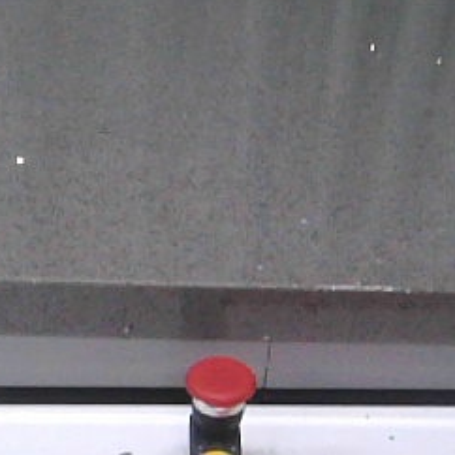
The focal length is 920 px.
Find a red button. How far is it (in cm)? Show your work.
Pixel: (222, 382)
Edge pixels: (187, 381), (256, 381)
Size in the image = 256 - 187 = 69 px
Actual size ≈ 3.7 cm
Depth = focal length × actual size / size in the image = 920 × 3.7 / 69 = 49.3 cm
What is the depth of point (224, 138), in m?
0.70
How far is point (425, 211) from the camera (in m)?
0.63
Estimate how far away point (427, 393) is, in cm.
61.6
